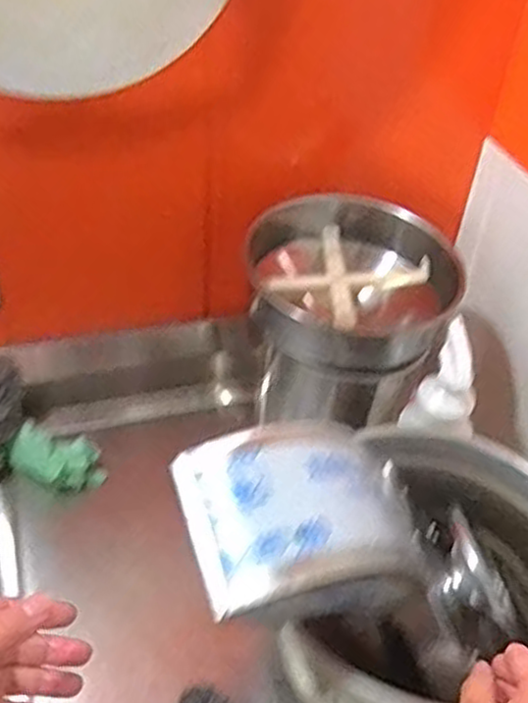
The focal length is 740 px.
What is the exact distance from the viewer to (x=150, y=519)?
0.895 metres

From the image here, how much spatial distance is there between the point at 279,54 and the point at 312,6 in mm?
61

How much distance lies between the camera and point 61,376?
969mm

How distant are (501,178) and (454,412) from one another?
0.368 metres

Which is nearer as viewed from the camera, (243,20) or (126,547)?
(243,20)

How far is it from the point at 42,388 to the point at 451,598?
1.871 feet

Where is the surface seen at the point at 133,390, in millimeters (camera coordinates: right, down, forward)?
(-177, 53, 1014)

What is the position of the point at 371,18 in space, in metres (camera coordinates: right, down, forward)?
(0.125, -0.386, 0.864)

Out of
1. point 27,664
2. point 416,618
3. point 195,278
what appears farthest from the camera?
point 195,278

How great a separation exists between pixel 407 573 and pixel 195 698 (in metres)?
0.290

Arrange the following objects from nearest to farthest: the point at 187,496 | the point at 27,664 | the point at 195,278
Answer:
the point at 27,664 < the point at 187,496 < the point at 195,278

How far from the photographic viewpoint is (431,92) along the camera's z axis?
3.092 ft

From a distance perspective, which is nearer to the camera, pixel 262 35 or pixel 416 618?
pixel 416 618

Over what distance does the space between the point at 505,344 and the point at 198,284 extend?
0.434 meters

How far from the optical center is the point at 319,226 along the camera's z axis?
942 mm

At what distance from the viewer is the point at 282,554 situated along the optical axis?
1.651 feet

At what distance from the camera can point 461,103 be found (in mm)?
956

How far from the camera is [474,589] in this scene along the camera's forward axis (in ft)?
2.221

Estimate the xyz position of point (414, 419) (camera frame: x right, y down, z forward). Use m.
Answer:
(0.167, 0.076, 0.809)

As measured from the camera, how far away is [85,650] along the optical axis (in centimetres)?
46.5

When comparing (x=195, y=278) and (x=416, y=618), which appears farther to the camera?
(x=195, y=278)

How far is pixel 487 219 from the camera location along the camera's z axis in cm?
101.9

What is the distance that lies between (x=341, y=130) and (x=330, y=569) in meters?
0.637
